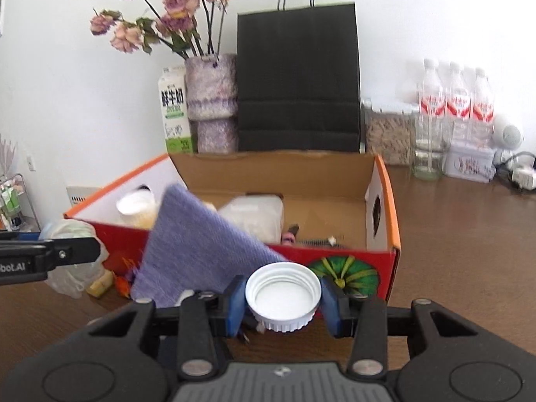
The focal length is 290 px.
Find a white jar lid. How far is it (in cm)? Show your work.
Pixel: (283, 294)
Endpoints: (249, 308), (320, 284)
Apparent size = √((320 - 249)² + (308 - 284)²) = 75 px
True size ≈ 3.3 cm
Distance = focal length × true size / apparent size = 290 × 3.3 / 75 = 12.8 cm
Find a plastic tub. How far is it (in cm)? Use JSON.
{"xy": [254, 212], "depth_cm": 27.0}
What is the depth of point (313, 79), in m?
0.52
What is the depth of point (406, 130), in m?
0.51
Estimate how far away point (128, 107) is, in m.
0.79
